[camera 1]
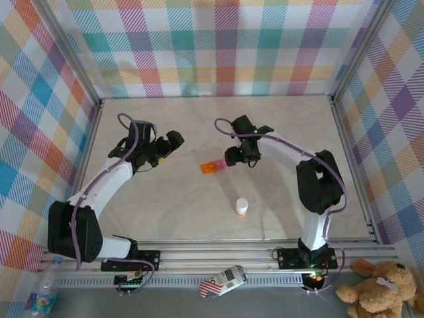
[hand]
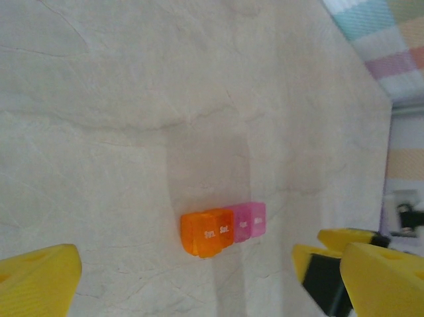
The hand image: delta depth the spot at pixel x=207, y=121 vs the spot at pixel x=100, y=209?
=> 7.4 centimeters
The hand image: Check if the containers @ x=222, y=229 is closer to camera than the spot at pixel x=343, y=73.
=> Yep
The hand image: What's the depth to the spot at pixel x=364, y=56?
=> 57.8 centimeters
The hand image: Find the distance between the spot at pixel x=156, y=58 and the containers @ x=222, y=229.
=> 18.1 centimeters
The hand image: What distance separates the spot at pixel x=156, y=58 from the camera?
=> 25.0 centimeters
